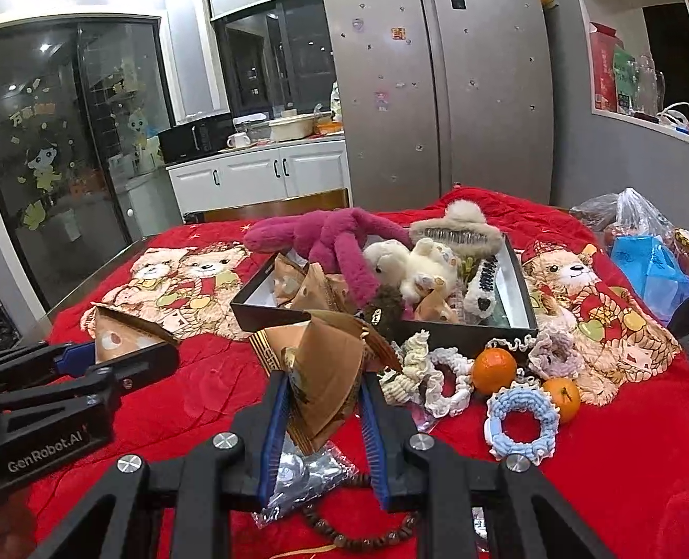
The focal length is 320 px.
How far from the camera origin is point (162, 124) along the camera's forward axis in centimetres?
198.4

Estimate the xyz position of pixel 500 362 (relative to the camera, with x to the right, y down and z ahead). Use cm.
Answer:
(12.2, 6.3, 22.3)

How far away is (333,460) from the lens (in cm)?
20.1

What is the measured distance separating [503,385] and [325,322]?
0.180 m

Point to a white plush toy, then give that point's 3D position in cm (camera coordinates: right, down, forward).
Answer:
[413, 263], at (7.3, -1.8, 33.9)

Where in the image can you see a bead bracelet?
[360,543]

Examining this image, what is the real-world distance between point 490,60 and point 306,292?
1216 millimetres

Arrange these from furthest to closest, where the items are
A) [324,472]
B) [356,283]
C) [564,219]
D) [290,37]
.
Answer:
[290,37] > [564,219] > [356,283] > [324,472]

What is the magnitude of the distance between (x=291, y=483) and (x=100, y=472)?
18.4cm

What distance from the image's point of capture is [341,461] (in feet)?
0.659

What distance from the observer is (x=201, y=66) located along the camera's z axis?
1.821 m

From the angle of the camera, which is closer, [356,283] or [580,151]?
[356,283]

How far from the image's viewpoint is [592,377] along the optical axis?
229 mm

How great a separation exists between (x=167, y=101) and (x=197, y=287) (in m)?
2.332

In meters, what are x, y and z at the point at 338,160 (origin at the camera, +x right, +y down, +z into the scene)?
(-0.028, -0.660, 1.708)

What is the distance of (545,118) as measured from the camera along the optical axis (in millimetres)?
996

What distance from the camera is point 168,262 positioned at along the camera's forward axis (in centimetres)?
54.2

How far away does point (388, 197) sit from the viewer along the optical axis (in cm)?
135.6

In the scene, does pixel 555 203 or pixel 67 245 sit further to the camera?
pixel 67 245
